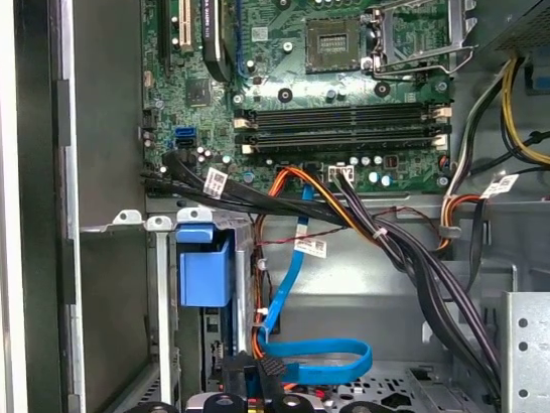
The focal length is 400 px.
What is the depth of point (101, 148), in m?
0.25
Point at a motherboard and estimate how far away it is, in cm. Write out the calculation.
Position in the image: (269, 74)
Endpoints: (143, 83), (451, 83)
Span in the image = 451 − 143 = 308 px
Physical span ≈ 24.6 cm
Depth = focal length × physical span / span in the image = 400 × 24.6 / 308 = 31.9 cm
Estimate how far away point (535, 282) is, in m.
0.20
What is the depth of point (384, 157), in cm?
30.7
